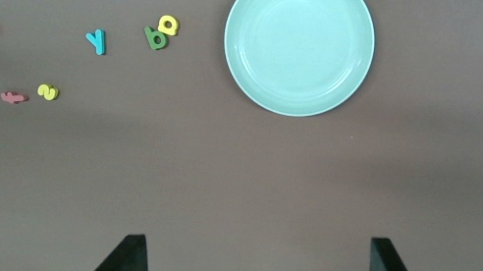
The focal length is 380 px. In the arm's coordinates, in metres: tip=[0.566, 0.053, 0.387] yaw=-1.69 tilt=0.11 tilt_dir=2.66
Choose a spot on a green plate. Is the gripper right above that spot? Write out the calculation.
Green plate: pixel (298, 39)
Going straight down, the gripper lands at: (287, 91)
Gap right in the image ≈ 0.017 m
Gap up in the image ≈ 0.071 m
Image right, in the arm's axes = (cos(yaw), sin(yaw)) = (cos(-1.69), sin(-1.69)) = (-0.119, -0.993)
Image up, in the arm's axes = (-sin(yaw), cos(yaw)) = (0.993, -0.119)
Move = gap right · image right + gap up · image up = 0.017 · (-0.119, -0.993) + 0.071 · (0.993, -0.119) = (0.068, -0.025) m
Goal = tip + move = (0.566, 0.053) + (0.068, -0.025) = (0.634, 0.028) m
Length of the move = √(0.068² + (-0.025)²) = 0.072 m
Lined up (within 0.02 m)? 0.072 ≥ 0.02, so no
